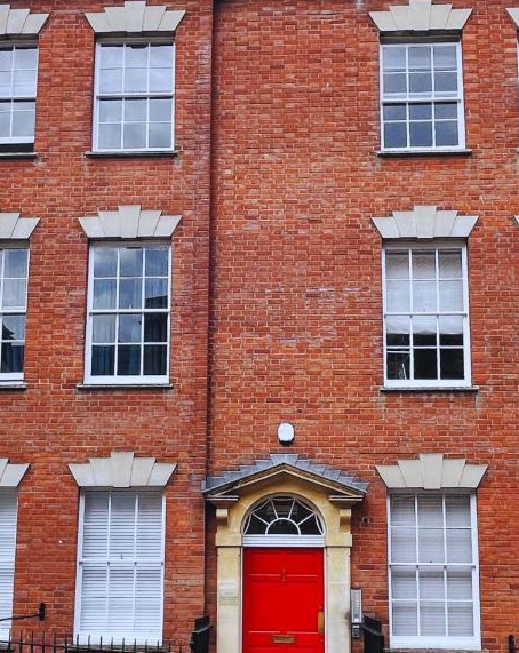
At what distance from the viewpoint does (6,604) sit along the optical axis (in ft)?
44.9

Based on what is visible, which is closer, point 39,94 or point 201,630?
point 201,630

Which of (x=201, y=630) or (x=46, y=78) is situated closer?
(x=201, y=630)

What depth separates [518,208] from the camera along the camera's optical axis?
1447 centimetres

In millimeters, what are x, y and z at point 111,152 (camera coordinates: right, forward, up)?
(-2113, 14661, 2479)

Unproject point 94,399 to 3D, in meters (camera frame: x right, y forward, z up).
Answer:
(-2.25, 14.05, -1.00)

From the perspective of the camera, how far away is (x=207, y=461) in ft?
45.6

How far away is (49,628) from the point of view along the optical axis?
1344 centimetres

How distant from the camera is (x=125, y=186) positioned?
14.7 m

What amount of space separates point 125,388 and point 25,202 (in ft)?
10.1

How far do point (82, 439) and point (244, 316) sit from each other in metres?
2.78

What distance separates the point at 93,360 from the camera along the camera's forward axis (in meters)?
14.4

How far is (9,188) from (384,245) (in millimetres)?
5419

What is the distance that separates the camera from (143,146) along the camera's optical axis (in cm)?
1493

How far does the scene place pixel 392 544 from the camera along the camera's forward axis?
13732 millimetres

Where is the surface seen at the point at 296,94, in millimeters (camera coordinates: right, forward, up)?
(538, 14962, 3369)

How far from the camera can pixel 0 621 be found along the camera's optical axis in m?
13.4

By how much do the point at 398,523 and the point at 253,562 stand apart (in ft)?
6.57

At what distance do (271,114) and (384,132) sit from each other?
1.66 m

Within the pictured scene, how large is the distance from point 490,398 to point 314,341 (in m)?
2.49
